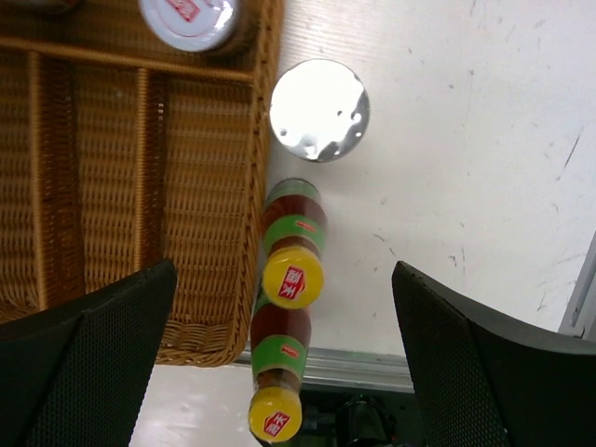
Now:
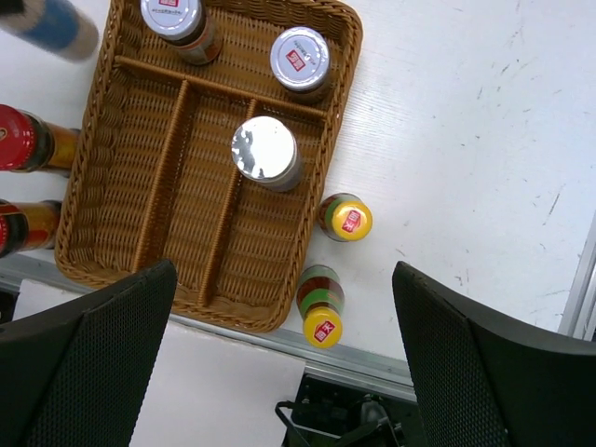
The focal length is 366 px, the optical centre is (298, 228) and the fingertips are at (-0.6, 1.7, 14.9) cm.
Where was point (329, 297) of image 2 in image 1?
[284, 354]
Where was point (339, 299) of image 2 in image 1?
[300, 343]
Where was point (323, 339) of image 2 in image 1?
[277, 433]
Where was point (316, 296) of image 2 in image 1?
[268, 355]
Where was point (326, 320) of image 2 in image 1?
[277, 411]
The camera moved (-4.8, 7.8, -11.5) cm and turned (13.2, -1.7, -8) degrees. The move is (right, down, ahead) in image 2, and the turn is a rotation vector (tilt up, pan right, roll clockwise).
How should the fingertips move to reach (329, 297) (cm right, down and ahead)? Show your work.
Same point in image 1: (284, 354)
Lens distortion: small
Corrected for the turn = (284, 354) rotated by (-13.2, 1.7, 8) degrees = (268, 455)
Shift in y = 455 − 297 = 158 px
Pixels from centre = 455 − 228 = 227 px
Depth = (focal length × move down − pixels from centre × move ahead) ÷ shift = (366 × 7.8 − 227 × (-11.5)) ÷ 158 = (2854.8 − (-2610.5)) ÷ 158 = 5465.3 ÷ 158 = 34.6 cm
Right of the camera = (x − centre x) × depth ÷ focal length = (329 − 298) × 34.6 ÷ 366 = 2.9 cm
Down from the camera = (y − centre y) × depth ÷ focal length = (297 − 228) × 34.6 ÷ 366 = 6.5 cm
From the fingertips = (right, down, depth) − fingertips = (2.9, 6.5, 34.6) − (-0.6, 1.7, 14.9) = (3.5, 4.8, 19.7) cm
Would the fingertips close on that exact spot? no
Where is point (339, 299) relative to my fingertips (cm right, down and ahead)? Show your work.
Same point in image 1: (300, 343)
Lens distortion: small
Corrected for the turn = (300, 343) rotated by (-13.2, 1.7, 8) degrees = (288, 444)
Shift in y = 444 − 299 = 145 px
Pixels from centre = 444 − 228 = 216 px
Depth = (focal length × move down − pixels from centre × move ahead) ÷ shift = (366 × 7.8 − 216 × (-11.5)) ÷ 145 = (2854.8 − (-2484)) ÷ 145 = 5338.8 ÷ 145 = 36.8 cm
Right of the camera = (x − centre x) × depth ÷ focal length = (339 − 298) × 36.8 ÷ 366 = 4.1 cm
Down from the camera = (y − centre y) × depth ÷ focal length = (299 − 228) × 36.8 ÷ 366 = 7.1 cm
From the fingertips = (right, down, depth) − fingertips = (4.1, 7.1, 36.8) − (-0.6, 1.7, 14.9) = (4.7, 5.4, 21.9) cm
Would the fingertips close on that exact spot? no
